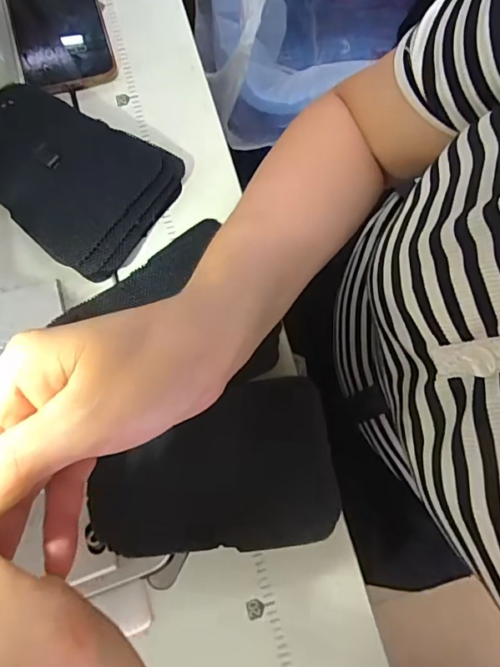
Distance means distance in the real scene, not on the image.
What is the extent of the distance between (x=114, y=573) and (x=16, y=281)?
21.2 cm

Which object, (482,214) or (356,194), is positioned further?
(356,194)

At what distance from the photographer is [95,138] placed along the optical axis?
0.346 m

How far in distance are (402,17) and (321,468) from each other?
2.947ft

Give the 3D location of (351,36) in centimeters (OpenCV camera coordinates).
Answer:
(19.9, -58.5, 83.2)

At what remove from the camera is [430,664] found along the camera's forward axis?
106.3cm

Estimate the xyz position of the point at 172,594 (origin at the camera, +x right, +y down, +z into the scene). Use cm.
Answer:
(-5.1, 16.8, 35.1)

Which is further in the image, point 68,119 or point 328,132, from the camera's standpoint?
point 68,119

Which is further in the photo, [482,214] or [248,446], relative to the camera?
[248,446]

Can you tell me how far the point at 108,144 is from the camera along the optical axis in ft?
1.143

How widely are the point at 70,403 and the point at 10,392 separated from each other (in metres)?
0.023

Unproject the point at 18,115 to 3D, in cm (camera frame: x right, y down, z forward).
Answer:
(-17.7, -16.7, 34.0)

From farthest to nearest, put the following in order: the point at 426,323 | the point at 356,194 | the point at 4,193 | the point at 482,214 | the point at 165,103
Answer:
the point at 165,103
the point at 4,193
the point at 356,194
the point at 426,323
the point at 482,214

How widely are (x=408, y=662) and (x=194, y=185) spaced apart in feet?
3.601

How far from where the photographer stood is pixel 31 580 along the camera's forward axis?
0.510 ft

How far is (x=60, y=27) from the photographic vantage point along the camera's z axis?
48.3 cm

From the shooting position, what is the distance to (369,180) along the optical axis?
0.295m

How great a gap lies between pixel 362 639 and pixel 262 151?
1.666ft

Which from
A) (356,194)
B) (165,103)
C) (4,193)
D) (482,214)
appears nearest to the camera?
(482,214)

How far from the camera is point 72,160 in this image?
1.126 feet

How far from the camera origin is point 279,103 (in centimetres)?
54.1

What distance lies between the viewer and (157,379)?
0.181 metres

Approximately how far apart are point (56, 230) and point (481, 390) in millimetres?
290
